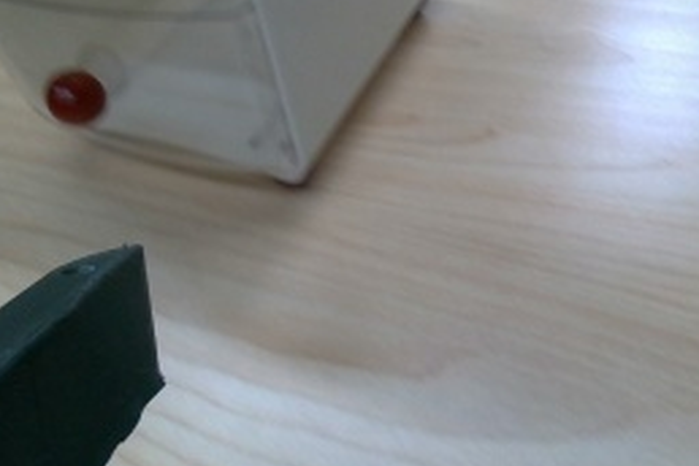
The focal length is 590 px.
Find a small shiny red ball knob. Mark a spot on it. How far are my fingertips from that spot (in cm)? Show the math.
Where the fingertips would meet: pixel (438, 261), depth ≈ 11.2 cm
Small shiny red ball knob: pixel (74, 90), depth ≈ 18.2 cm
Forward = object depth - fingertip depth = 18.2 - 11.2 = 7.0 cm
Right of the fingertips ≈ -10.8 cm
Down from the fingertips ≈ -4.9 cm
Total distance = sqrt(forward^2 + right^2 + down^2) = sqrt(7.0^2 + (-10.8)^2 + (-4.9)^2) = 13.8 cm
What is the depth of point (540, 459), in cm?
15.5
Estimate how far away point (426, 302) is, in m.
0.189
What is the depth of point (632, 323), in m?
0.177
